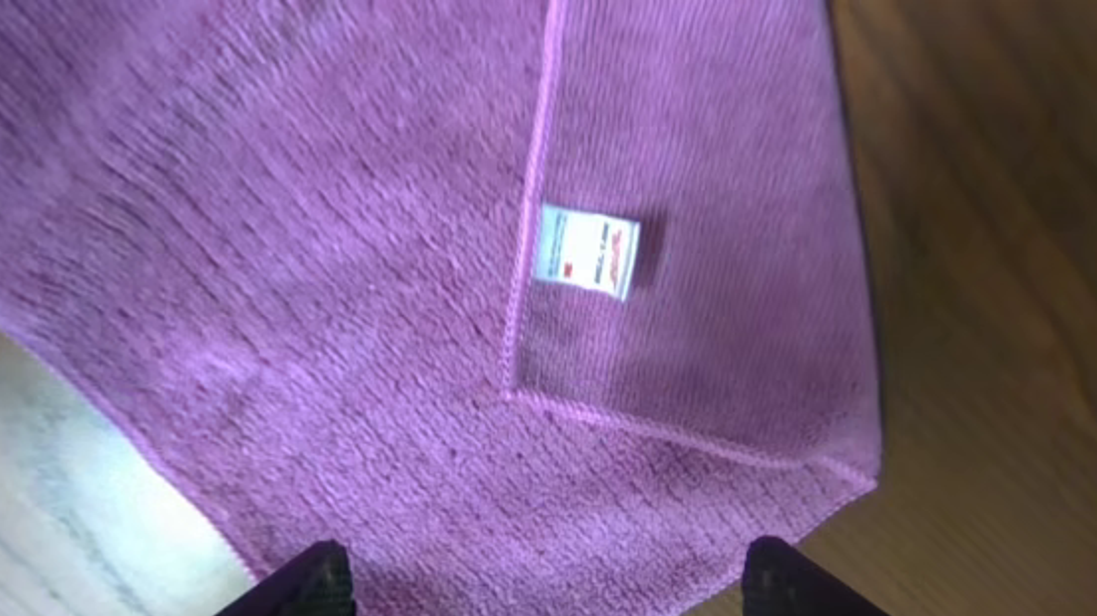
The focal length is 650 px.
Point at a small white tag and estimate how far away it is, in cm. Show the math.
Pixel: (587, 246)
Edge pixels: (536, 243), (631, 261)
Span in pixels = sqrt((631 - 536)^2 + (261 - 243)^2) = 97 px
Actual span ≈ 2.8 cm
Depth = focal length * actual span / span in pixels = 650 * 2.8 / 97 = 18.8 cm
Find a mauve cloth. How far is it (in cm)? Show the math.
Pixel: (230, 175)
Edge pixels: (38, 355), (872, 355)
Span in pixels = 872 - 38 = 834 px
Actual span ≈ 25.4 cm
Depth = focal length * actual span / span in pixels = 650 * 25.4 / 834 = 19.8 cm
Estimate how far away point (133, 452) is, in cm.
19.8
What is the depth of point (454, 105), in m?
0.182
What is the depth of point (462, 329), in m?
0.193
